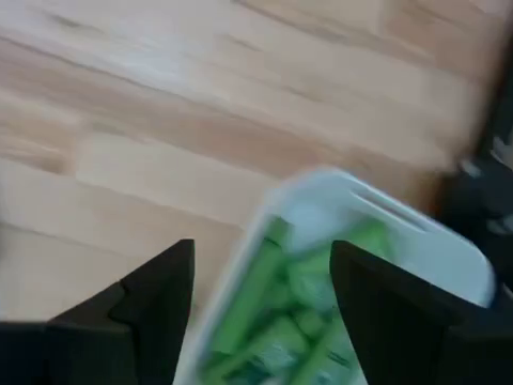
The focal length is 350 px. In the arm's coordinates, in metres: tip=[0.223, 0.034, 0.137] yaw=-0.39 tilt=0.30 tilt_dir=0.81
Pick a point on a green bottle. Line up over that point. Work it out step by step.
Green bottle: at (247, 305)
Where the gripper would land: (223, 202)
Error right in the image ≈ 0.015 m
Error up in the image ≈ -0.072 m
Image right, in the arm's axes = (cos(yaw), sin(yaw)) = (cos(-0.39), sin(-0.39)) = (0.925, -0.380)
Image up, in the arm's axes = (-sin(yaw), cos(yaw)) = (0.380, 0.925)
Move = error right · image right + error up · image up = 0.015 · (0.925, -0.380) + (-0.072) · (0.380, 0.925) = (-0.013, -0.072) m
Goal = tip + move = (0.223, 0.034) + (-0.013, -0.072) = (0.210, -0.038) m
Length of the move = √((-0.013)² + (-0.072)²) = 0.073 m
Lined up before moving (within 0.02 m)? 0.073 ≥ 0.02, so no
